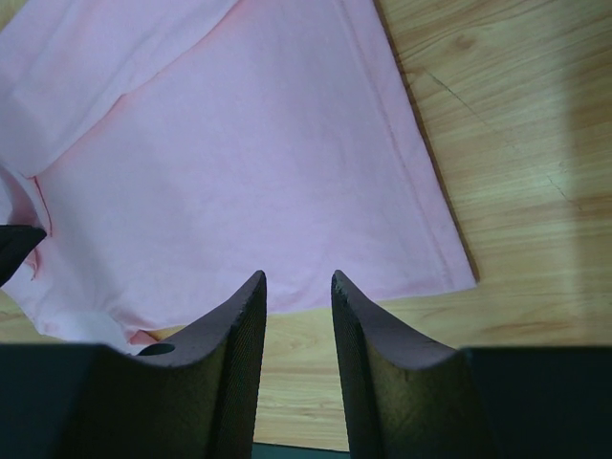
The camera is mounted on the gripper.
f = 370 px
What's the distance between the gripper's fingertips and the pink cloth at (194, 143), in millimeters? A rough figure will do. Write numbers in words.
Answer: Two hundred two millimetres.
